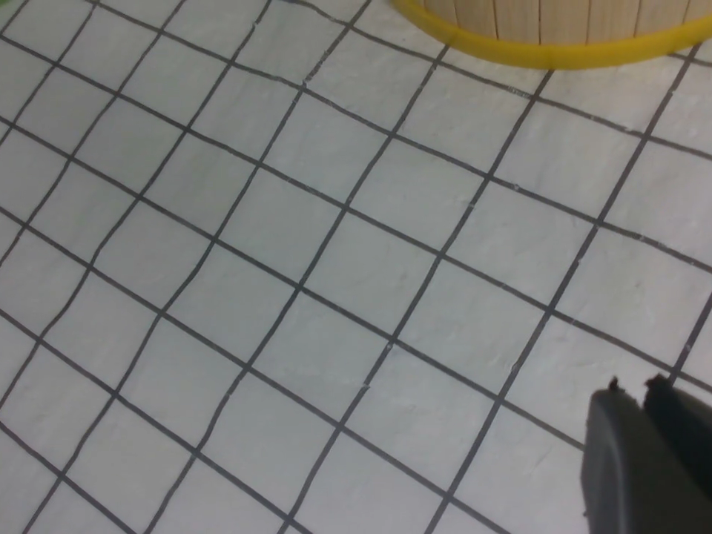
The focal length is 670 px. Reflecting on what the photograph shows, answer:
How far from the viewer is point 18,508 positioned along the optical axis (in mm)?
292

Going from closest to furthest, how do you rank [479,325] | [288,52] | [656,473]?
[656,473]
[479,325]
[288,52]

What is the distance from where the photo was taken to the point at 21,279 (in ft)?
1.092

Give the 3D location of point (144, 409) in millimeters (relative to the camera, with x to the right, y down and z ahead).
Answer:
(-91, 61, 292)

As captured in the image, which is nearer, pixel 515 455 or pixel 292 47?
pixel 515 455

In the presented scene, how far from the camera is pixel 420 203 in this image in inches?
11.41

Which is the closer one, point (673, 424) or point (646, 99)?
point (673, 424)

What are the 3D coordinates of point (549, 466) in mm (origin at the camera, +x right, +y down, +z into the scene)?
(70, 72, 241)

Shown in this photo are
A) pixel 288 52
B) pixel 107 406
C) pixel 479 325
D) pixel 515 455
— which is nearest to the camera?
pixel 515 455

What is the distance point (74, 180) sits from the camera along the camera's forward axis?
0.345 m

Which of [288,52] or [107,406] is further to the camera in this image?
[288,52]

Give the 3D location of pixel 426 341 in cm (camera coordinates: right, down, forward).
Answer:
(2.8, 3.0, 26.9)

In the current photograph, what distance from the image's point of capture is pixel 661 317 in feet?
0.813

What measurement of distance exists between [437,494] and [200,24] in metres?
0.262

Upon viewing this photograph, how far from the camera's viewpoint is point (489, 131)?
0.292 meters

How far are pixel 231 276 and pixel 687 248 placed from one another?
0.619 feet

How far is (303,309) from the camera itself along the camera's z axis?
28.8 cm

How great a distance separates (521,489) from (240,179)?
184mm

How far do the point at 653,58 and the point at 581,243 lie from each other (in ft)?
0.289

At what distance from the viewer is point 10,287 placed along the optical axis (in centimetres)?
33.3

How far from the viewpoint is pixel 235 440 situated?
0.276m

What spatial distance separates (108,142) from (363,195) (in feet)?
0.463
